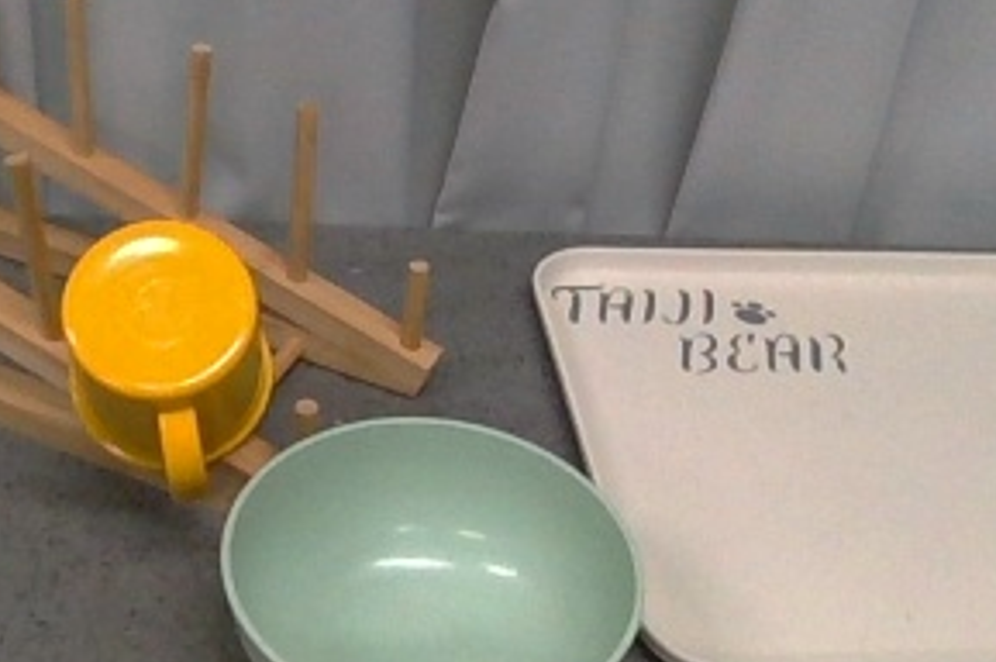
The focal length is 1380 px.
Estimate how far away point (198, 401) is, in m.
0.47
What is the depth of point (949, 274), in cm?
72.5
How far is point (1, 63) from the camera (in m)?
0.68
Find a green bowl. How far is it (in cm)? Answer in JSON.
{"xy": [432, 580], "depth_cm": 49.9}
